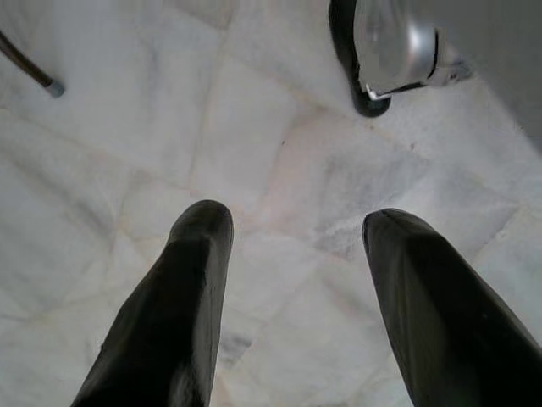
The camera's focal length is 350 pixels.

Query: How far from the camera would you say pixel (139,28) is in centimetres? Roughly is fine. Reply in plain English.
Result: Roughly 55 cm.
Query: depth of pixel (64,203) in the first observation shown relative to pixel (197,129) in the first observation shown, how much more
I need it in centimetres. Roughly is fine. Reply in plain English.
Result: by 11 cm
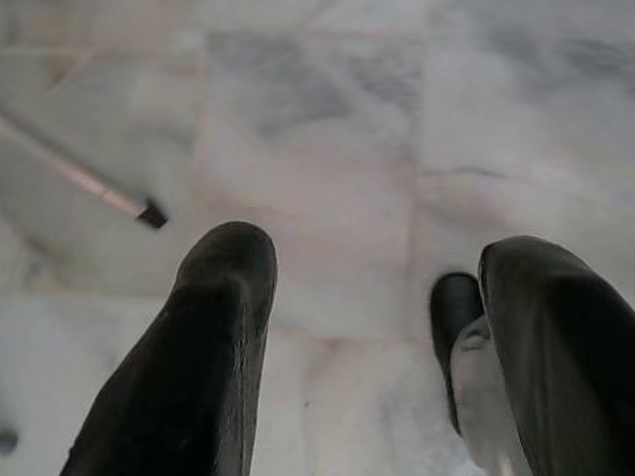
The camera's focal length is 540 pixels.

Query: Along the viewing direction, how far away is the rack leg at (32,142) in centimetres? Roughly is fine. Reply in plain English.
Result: It's roughly 56 cm from the lens.
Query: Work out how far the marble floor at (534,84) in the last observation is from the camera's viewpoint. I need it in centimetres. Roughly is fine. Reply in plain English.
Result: That's 60 cm.
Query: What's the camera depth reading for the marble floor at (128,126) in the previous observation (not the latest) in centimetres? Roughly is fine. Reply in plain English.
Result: Depth: 62 cm.
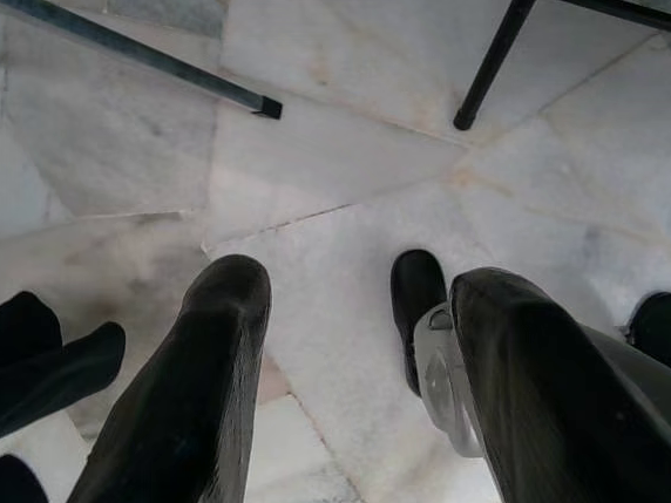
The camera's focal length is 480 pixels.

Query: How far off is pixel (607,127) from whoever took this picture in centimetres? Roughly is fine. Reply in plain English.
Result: Around 61 cm.
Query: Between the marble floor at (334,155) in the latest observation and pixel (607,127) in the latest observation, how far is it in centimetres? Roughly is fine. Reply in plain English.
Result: Around 35 cm.
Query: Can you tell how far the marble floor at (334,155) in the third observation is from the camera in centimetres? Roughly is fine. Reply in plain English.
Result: 64 cm from the camera.
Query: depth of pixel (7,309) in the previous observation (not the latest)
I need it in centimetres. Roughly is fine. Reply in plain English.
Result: I'd say 73 cm.
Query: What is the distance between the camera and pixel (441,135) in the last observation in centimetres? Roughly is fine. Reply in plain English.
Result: Estimated at 63 cm.
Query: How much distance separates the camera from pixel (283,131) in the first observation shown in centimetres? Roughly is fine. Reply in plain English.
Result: That's 60 cm.
